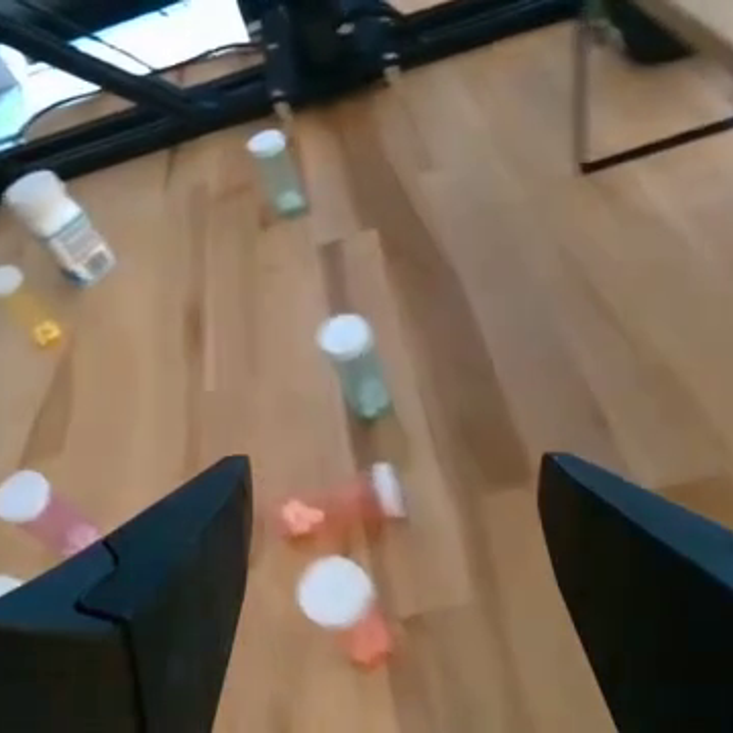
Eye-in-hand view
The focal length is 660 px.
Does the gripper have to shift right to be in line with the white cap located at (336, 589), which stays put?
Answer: nope
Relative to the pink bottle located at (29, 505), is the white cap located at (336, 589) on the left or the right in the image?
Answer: right
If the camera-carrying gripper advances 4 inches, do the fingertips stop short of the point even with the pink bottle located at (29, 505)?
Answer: yep
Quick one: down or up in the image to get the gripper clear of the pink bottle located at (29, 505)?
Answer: up
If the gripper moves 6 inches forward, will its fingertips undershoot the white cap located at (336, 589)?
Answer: nope
